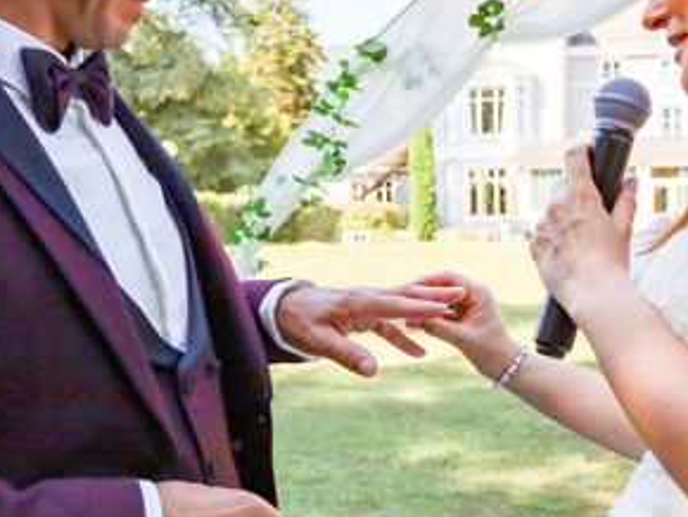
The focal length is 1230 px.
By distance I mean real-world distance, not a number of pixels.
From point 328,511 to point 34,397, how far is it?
21.6 feet

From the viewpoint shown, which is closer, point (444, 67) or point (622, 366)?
point (622, 366)

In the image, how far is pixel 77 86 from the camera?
1904 mm

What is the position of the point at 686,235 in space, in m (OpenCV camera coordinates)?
(0.51, -0.03, 1.81)

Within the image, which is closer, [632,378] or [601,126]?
[632,378]

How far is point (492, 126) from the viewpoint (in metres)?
47.7

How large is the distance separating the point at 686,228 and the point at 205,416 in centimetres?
78

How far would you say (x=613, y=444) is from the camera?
2.36 metres

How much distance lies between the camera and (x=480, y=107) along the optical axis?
158ft

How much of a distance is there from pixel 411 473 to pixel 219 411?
727cm

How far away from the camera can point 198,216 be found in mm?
2031

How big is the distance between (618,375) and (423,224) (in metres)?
38.4

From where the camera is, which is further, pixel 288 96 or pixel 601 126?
pixel 288 96

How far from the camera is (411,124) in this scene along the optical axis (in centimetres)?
644

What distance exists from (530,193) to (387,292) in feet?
152

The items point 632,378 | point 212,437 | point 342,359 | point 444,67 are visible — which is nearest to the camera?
point 632,378

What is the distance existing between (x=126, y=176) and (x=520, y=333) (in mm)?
13020

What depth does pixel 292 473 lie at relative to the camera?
899cm

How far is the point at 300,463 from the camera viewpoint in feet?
30.5

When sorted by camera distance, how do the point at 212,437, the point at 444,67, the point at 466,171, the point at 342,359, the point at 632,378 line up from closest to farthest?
the point at 632,378
the point at 212,437
the point at 342,359
the point at 444,67
the point at 466,171

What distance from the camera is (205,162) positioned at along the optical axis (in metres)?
39.3

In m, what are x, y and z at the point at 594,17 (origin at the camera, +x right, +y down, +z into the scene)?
(1.32, -1.27, 6.42)

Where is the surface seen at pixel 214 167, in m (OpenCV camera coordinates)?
(-4.09, -2.90, 39.57)
